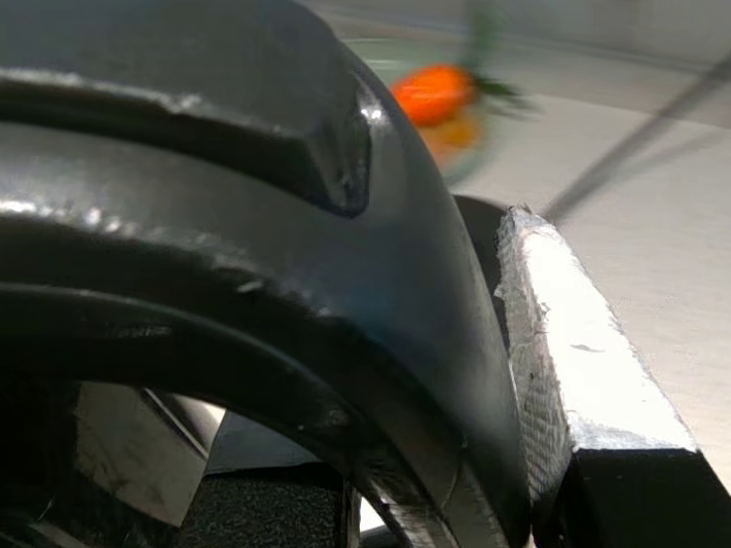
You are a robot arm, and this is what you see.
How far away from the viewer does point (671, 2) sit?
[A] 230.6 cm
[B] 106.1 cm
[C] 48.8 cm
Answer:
C
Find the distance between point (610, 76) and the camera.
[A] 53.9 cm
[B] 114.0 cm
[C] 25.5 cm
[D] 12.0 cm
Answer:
A
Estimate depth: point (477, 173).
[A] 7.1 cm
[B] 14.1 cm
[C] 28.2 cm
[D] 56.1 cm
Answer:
D
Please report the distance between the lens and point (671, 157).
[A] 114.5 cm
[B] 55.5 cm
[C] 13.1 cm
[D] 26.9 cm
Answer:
B
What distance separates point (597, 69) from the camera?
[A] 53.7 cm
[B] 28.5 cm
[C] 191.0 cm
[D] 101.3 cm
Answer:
A
